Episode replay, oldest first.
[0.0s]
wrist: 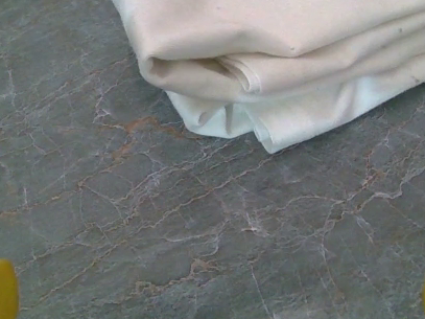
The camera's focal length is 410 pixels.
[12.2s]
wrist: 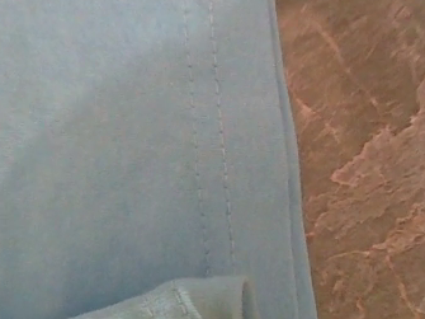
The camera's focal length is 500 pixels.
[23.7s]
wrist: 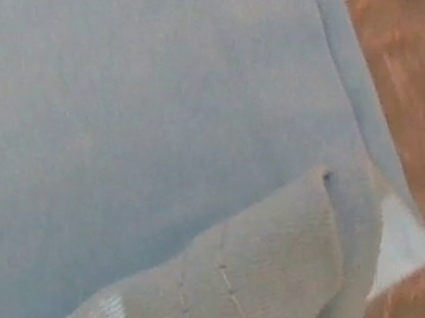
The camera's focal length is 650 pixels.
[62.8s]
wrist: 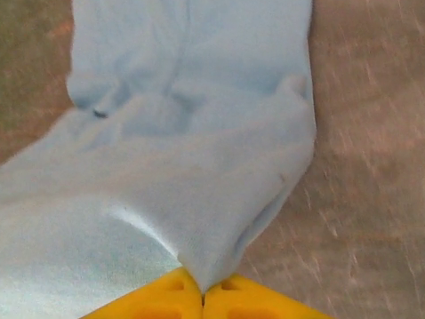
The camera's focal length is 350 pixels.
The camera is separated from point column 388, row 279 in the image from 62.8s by 21.5 cm.
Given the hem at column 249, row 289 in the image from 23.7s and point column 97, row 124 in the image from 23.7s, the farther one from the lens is point column 97, row 124 in the image from 23.7s.
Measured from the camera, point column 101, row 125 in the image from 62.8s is 27.2 cm away.
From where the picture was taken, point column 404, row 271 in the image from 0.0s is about 16.0 cm away.
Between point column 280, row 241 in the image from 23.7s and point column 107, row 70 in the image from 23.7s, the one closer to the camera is point column 280, row 241 in the image from 23.7s.
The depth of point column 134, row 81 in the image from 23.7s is 15.5 cm.
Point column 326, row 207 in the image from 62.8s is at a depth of 23.2 cm.
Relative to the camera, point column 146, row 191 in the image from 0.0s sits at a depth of 18.9 cm.
